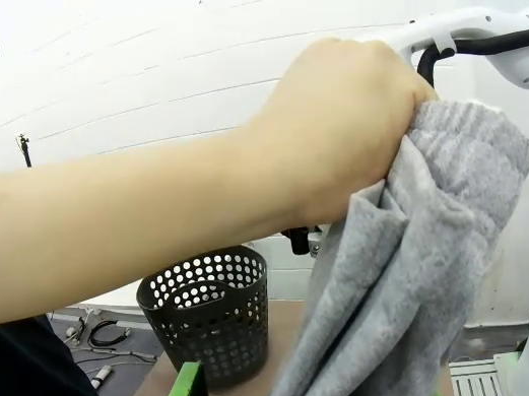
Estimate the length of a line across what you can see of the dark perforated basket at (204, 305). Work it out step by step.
Physical size ≈ 19.4 cm
Opposite edges: (160, 341), (266, 301)
Size in pixels = sqrt((266 - 160)^2 + (341 - 301)^2) = 113 px
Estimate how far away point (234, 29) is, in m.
1.540
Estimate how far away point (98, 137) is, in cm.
196.3
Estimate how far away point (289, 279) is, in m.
2.027
